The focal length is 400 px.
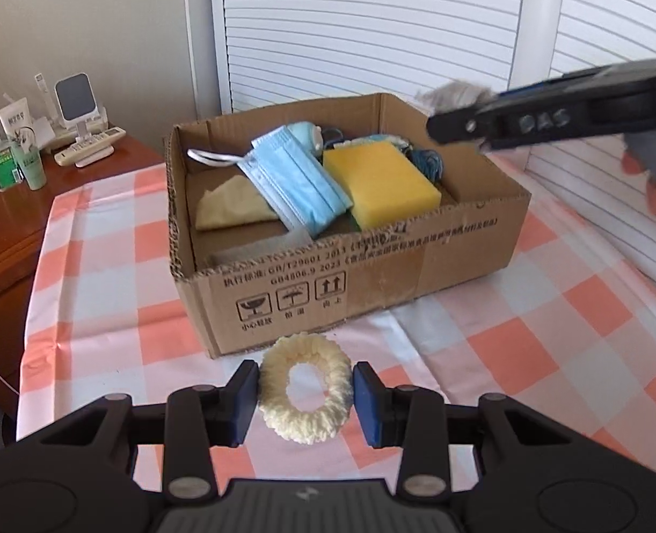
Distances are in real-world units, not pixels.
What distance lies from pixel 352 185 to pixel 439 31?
367 mm

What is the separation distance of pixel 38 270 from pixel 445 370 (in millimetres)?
365

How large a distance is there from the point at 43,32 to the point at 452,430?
94.0cm

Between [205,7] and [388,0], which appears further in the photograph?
[205,7]

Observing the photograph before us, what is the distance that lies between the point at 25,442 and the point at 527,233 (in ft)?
1.308

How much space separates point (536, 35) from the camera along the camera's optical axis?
37.6 centimetres

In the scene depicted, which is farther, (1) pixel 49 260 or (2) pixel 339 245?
(1) pixel 49 260

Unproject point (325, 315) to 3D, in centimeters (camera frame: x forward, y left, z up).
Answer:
(25.7, 0.1, -3.1)

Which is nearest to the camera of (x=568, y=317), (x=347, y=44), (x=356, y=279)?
(x=356, y=279)

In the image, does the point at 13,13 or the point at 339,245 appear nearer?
the point at 339,245

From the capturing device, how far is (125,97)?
803 millimetres

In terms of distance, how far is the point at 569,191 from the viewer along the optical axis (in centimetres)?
45.6

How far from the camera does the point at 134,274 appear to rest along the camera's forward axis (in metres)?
0.307

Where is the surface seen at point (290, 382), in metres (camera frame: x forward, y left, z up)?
(0.241, 0.023, -0.072)

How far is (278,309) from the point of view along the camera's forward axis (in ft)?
0.780

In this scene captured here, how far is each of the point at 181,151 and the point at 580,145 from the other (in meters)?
0.470

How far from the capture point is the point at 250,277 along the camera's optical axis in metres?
0.212

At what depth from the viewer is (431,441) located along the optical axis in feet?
0.241

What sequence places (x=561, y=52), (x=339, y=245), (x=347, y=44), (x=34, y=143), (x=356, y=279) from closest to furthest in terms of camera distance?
(x=339, y=245) < (x=356, y=279) < (x=561, y=52) < (x=34, y=143) < (x=347, y=44)

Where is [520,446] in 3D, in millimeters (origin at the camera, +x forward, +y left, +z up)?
(68, -39, -36)

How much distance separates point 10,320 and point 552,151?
2.593 feet

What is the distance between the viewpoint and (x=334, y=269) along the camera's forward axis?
9.19 inches

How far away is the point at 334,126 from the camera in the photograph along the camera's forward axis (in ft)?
1.427
